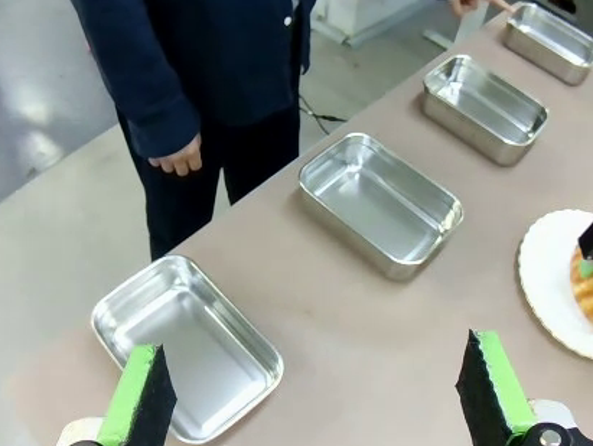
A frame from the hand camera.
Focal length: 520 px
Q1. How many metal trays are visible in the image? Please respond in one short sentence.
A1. There are four metal trays visible.

Q2. Distance between the table at (385, 360) and the spot at (422, 74) please
Roughly is fine.
A2. approximately 21 in

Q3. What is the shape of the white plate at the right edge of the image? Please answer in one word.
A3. Round

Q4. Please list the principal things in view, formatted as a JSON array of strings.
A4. ["metal trays", "white plate", "table", "person in dark clothing", "gripper fingers", "floor", "cable"]

Q5. Tell me the distance from the camera to the table at (385, 360). Roughly is fine.
A5. approximately 22 in

